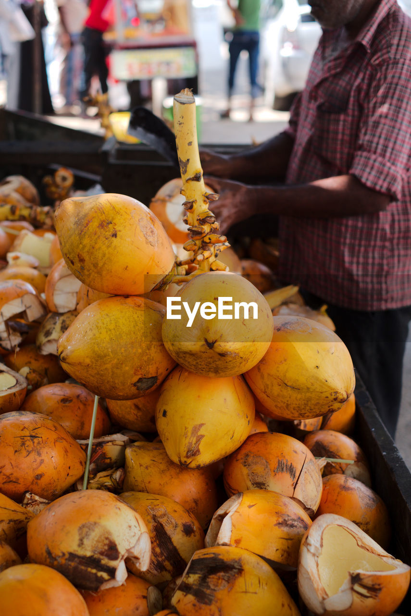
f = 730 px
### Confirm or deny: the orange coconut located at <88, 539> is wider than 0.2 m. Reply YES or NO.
NO

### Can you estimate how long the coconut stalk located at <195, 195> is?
0.33 m

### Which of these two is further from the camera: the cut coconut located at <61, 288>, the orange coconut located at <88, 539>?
the cut coconut

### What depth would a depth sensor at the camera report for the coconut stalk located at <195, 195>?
1.31 m

